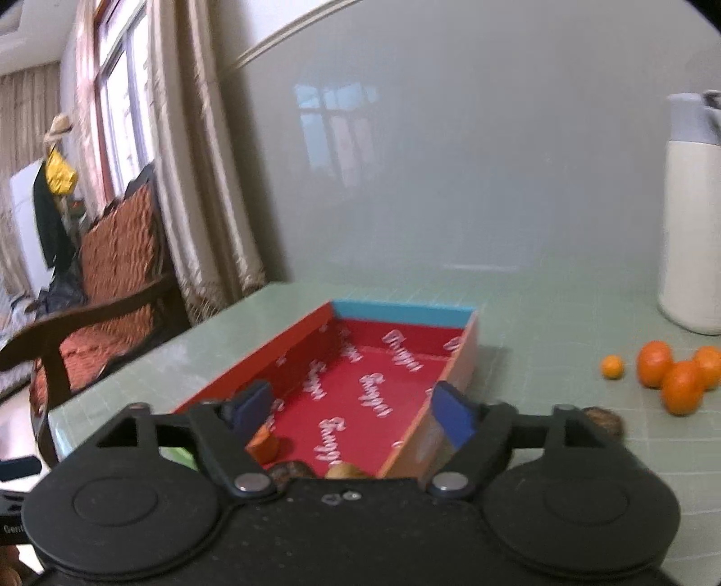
Input: Is the spot at 393,131 at less than 0.6m from the camera? (yes/no)
Output: Yes.
Input: Locate the green table and estimate the distance from the camera (m).
Output: 541,324, 0.338m
Input: What's the range from the camera to the red-lined cardboard box at 370,383?
Output: About 0.309m.
